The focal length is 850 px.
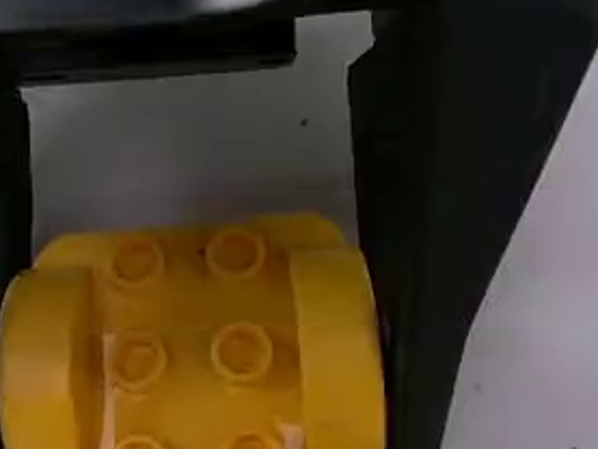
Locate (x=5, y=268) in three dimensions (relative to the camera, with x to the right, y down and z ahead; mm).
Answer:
(-43, 7, 121)

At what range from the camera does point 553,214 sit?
159 millimetres

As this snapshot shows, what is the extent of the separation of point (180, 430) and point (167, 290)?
1.9 centimetres

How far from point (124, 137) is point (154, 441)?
7.7 cm

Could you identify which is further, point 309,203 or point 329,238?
point 309,203

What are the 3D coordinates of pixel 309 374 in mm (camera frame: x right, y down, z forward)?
(1, 19, 106)

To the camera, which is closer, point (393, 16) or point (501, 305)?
point (393, 16)

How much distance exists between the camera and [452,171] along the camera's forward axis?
10.1 centimetres

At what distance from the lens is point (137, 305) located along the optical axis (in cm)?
11.2

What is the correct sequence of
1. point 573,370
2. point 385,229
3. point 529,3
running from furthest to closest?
point 573,370, point 385,229, point 529,3

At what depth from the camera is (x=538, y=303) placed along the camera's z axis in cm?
15.2

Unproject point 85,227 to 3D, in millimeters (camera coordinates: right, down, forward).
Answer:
(-40, 1, 156)

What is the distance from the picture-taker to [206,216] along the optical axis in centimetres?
15.8

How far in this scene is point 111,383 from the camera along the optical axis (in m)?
0.108

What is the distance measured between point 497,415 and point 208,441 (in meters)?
0.058

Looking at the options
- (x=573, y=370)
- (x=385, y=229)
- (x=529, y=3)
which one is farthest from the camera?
(x=573, y=370)

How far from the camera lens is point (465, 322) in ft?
0.372

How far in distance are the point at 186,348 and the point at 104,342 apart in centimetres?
1.1

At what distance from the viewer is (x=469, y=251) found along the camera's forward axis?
107 mm

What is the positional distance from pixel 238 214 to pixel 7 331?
6.0 cm

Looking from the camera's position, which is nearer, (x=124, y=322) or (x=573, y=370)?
(x=124, y=322)

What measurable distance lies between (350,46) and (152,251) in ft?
0.257

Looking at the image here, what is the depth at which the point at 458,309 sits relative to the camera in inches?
4.40
